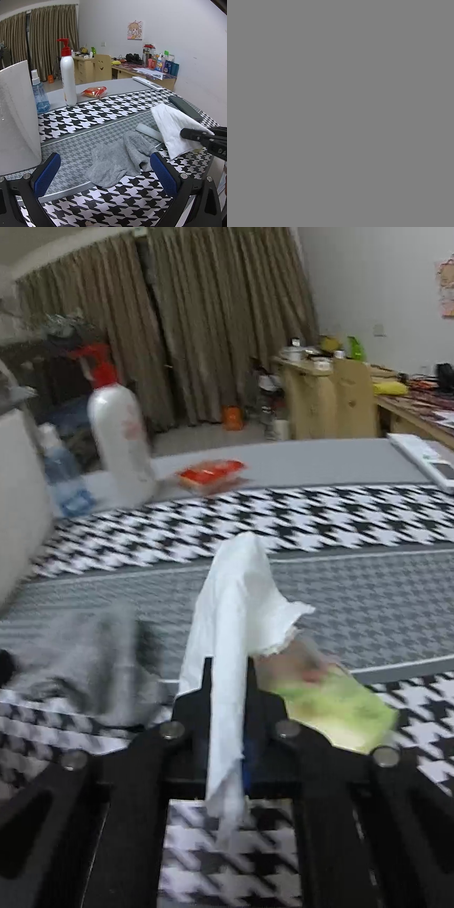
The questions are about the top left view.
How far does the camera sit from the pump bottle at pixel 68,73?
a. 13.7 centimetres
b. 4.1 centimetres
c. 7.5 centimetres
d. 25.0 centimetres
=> d.
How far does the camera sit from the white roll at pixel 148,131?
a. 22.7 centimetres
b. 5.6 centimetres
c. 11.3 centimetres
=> a.
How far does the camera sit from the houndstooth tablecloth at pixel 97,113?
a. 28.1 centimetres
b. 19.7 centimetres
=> a.
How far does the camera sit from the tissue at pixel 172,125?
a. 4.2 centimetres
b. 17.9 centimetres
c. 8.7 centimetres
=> b.
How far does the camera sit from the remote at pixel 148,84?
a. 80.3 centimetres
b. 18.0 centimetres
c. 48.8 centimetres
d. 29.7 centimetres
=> c.
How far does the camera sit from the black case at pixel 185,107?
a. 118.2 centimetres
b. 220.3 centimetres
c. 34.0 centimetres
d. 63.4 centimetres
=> c.
